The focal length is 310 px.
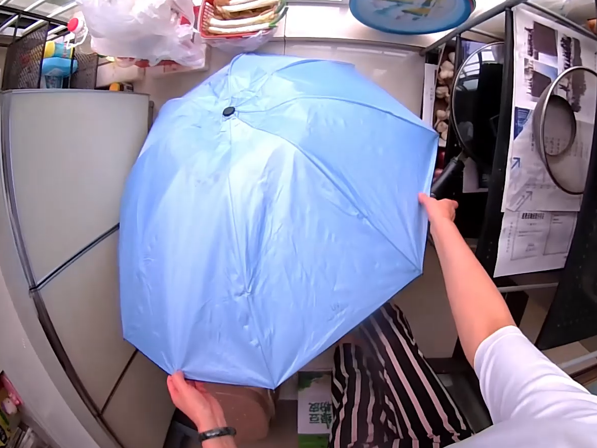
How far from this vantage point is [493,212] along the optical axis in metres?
0.512

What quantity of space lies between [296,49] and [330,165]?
137.7 cm

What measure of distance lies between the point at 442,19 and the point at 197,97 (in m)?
0.770

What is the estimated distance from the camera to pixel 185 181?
535 millimetres

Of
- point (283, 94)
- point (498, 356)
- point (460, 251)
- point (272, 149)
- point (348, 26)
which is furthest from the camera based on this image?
point (348, 26)

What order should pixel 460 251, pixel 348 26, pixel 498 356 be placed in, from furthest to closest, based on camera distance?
pixel 348 26
pixel 460 251
pixel 498 356

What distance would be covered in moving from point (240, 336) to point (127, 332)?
0.925ft

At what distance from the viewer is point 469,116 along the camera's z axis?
0.649 meters

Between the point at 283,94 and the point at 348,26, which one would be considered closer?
the point at 283,94

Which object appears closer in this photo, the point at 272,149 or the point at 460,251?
the point at 460,251

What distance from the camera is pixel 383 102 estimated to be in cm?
67.4

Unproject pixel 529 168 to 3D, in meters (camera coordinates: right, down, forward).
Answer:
(0.443, -0.110, 0.479)

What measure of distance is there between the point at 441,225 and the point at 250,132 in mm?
385

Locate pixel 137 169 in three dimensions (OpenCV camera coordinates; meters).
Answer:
(-0.364, -0.115, 0.620)

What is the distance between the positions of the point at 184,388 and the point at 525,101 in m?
0.790

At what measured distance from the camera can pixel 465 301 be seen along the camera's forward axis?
1.308ft

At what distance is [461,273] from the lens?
43.1 centimetres

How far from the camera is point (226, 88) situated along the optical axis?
2.062 ft

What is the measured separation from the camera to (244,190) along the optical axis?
0.510m

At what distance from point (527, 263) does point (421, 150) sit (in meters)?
0.363

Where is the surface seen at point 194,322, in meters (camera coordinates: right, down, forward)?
(-0.181, 0.164, 0.492)

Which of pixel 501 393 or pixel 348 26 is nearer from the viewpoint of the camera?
pixel 501 393

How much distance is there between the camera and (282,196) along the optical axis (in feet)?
1.734
